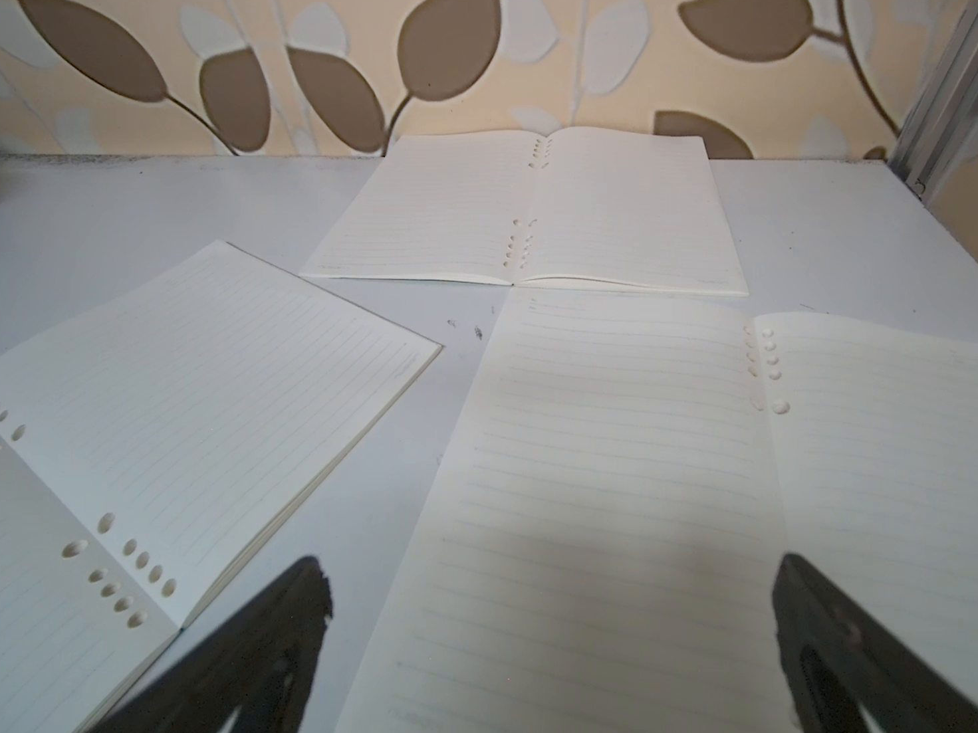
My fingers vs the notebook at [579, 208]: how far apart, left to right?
0.032 meters to the right

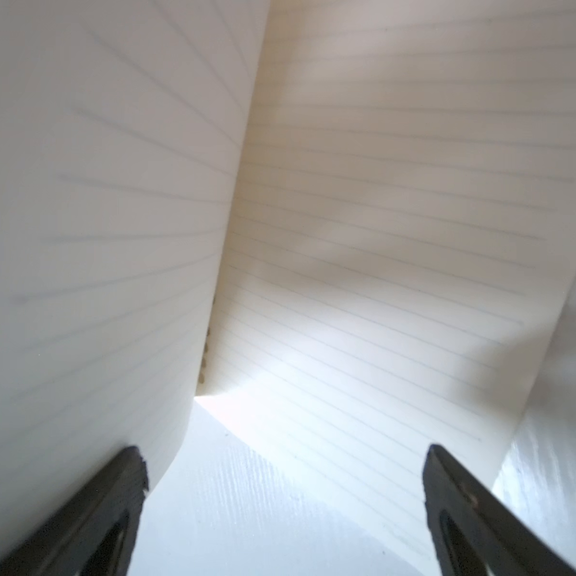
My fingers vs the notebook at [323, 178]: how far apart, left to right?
0.020 meters to the right

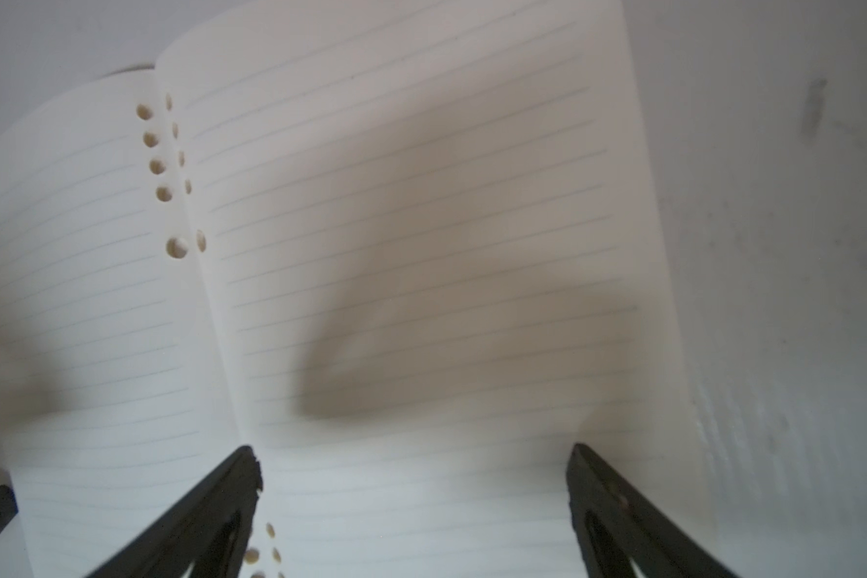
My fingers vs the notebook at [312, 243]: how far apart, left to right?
0.032 meters to the left

